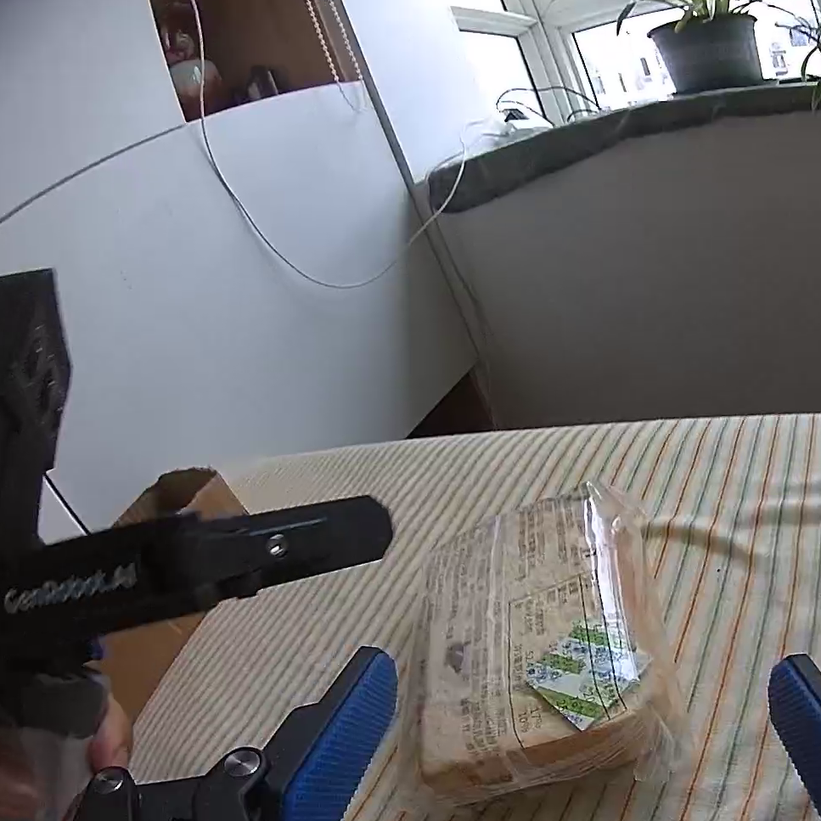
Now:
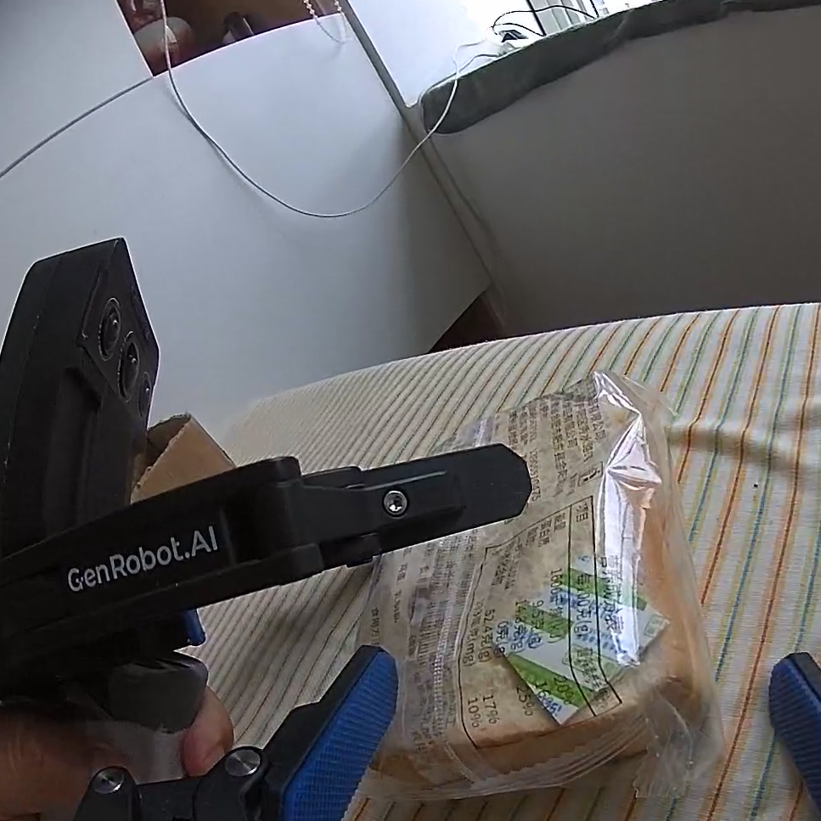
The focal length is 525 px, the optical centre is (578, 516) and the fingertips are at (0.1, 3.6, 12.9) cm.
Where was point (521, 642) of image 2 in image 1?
[545, 678]
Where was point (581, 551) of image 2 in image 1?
[589, 612]
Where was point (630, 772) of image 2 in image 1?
[626, 776]
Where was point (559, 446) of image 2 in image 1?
[562, 531]
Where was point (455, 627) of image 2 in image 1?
[499, 664]
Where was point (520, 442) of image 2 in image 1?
[529, 532]
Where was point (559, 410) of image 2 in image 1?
[562, 507]
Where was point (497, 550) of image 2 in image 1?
[520, 606]
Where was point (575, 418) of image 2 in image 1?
[574, 513]
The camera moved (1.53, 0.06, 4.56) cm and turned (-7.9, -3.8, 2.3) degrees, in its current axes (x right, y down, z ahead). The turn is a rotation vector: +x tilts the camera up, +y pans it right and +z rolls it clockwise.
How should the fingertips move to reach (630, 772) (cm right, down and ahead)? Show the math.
Same point in image 1: (626, 776)
Lens distortion: too large to triangulate
Depth by eye ~ 11.1 cm
Right of the camera ~ 1.2 cm
Down from the camera ~ 5.9 cm
Offset = (right, down, depth) - fingertips = (1.2, 5.9, 11.1) - (0.1, 3.6, 12.9) = (1.1, 2.3, -1.8) cm
If I closed now, would that point be between the fingertips? maybe
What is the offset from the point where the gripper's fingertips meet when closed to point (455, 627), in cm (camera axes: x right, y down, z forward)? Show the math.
Same point in image 1: (499, 664)
Lens distortion: small
With the camera's turn undone = (499, 664) rotated by (7.9, 3.8, -2.3) degrees = (540, 590)
Disparity in x = 540 - 455 = 85 px
Pixels from centre = 540 - 578 = -38 px
Depth = (focal length * move right - pixels from centre * move ahead) / disparity = (525 * 1.53 - (-38) * 4.56) / 85 = (803.25 - (-173.28)) / 85 = 976.53 / 85 = 11.5 cm
Right of the camera = (x - centre x) * depth / focal length = (455 - 578) * 11.5 / 525 = -2.7 cm
Down from the camera = (y - centre y) * depth / focal length = (627 - 516) * 11.5 / 525 = 2.4 cm
Offset = (right, down, depth) - fingertips = (-2.7, 2.4, 11.5) - (0.1, 3.6, 12.9) = (-2.8, -1.2, -1.4) cm
If I closed now, would that point be between the fingertips? maybe
